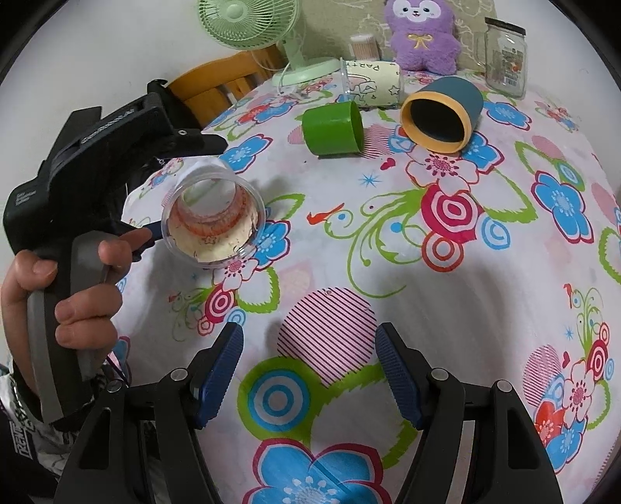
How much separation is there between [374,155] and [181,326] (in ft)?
0.742

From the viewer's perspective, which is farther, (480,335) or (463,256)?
(463,256)

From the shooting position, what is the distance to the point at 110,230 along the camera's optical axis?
0.139 metres

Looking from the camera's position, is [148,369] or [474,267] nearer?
[474,267]

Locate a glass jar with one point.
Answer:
(504,56)

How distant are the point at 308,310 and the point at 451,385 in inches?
3.79

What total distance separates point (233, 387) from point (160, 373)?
3.00 inches

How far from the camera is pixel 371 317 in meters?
0.132

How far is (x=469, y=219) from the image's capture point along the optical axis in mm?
140

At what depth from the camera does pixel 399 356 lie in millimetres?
88

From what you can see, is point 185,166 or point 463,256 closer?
point 463,256

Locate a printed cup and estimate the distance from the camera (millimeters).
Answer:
(372, 83), 206 millimeters

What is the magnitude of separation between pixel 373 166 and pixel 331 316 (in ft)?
0.444

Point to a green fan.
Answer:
[252,23]

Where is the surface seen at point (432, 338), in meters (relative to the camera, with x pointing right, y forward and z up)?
(0.068, 0.115, -0.040)

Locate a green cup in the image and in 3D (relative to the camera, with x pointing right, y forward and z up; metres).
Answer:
(333,126), at (0.021, 0.177, 0.118)

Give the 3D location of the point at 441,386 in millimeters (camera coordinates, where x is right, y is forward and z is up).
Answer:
(47, 67, -42)

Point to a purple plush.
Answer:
[420,37]

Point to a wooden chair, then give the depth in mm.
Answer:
(215, 86), 628 mm

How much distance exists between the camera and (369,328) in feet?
0.424

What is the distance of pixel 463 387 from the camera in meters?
0.065

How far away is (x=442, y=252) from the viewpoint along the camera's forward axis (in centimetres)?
13.6

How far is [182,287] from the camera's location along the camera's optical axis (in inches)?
7.58
